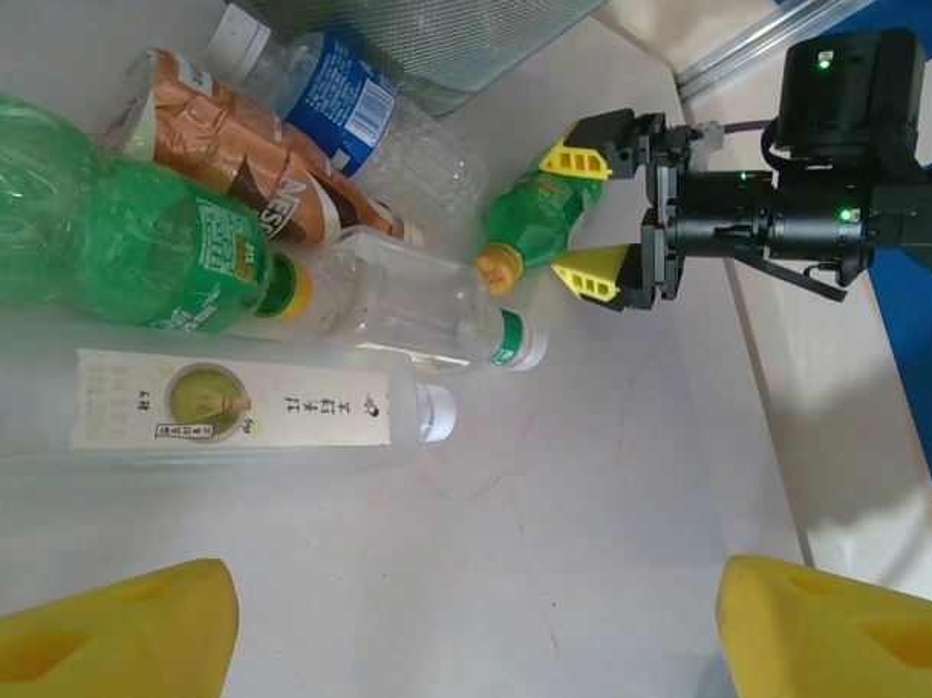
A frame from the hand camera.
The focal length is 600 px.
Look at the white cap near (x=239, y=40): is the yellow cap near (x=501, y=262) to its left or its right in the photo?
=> right
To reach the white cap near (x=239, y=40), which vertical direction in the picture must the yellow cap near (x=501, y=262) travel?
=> up
